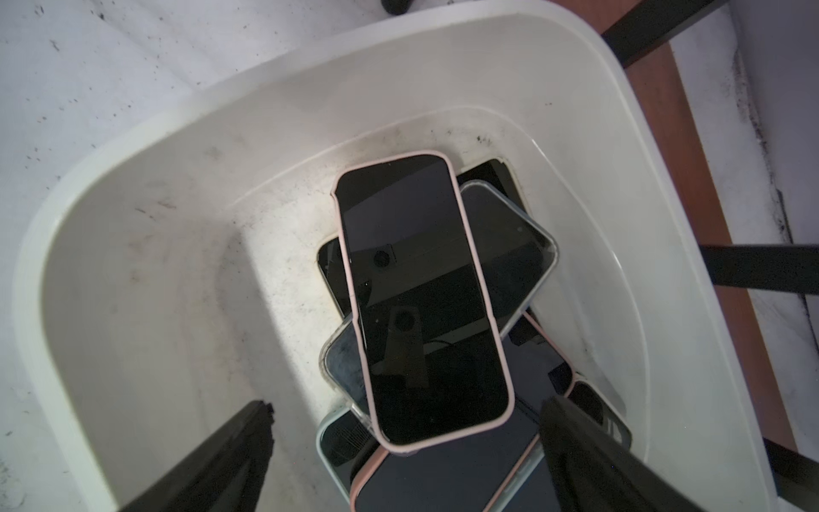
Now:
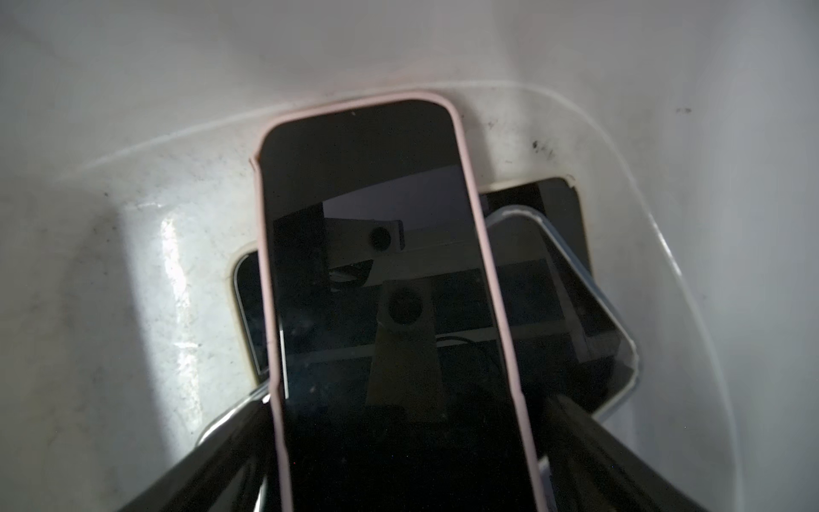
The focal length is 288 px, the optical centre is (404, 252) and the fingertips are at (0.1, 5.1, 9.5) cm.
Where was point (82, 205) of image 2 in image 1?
[223, 231]
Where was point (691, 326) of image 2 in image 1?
[587, 221]
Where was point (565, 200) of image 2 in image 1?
[500, 170]
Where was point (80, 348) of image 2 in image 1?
[232, 321]
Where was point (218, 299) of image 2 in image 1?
[308, 273]
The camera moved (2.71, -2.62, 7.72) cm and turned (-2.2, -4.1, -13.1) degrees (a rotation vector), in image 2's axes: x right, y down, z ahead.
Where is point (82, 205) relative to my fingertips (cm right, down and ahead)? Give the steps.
Same point in image 1: (223, 231)
Lens distortion: small
With the camera's turn undone = (223, 231) rotated by (2.2, 4.1, 13.1) degrees = (260, 184)
Parallax in x = 260 - 82 = 178 px
Pixels from centre = 260 - 404 = -144 px
Depth = (focal length * move right - pixels from centre * move ahead) / parallax = (288 * 2.71 - (-144) * 7.72) / 178 = (780.48 - (-1111.68)) / 178 = 1892.16 / 178 = 10.6 cm
Right of the camera = (x - centre x) * depth / focal length = (82 - 404) * 10.6 / 288 = -11.9 cm
Down from the camera = (y - centre y) * depth / focal length = (205 - 252) * 10.6 / 288 = -1.7 cm
Offset = (right, down, depth) - fingertips = (-11.9, -1.7, 10.6) - (0.1, 5.1, 9.5) = (-12.0, -6.8, 1.1) cm
Is that point where the fingertips would close? no
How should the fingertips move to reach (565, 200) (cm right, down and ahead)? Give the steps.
Same point in image 1: (500, 170)
Lens distortion: small, but non-square pixels can throw off triangulation
Depth by eye ~ 13.5 cm
Right of the camera = (x - centre x) * depth / focal length = (565 - 404) * 13.5 / 288 = 7.5 cm
Down from the camera = (y - centre y) * depth / focal length = (200 - 252) * 13.5 / 288 = -2.4 cm
Offset = (right, down, depth) - fingertips = (7.5, -2.4, 13.5) - (0.1, 5.1, 9.5) = (7.4, -7.5, 4.0) cm
Is that point where the fingertips would close? no
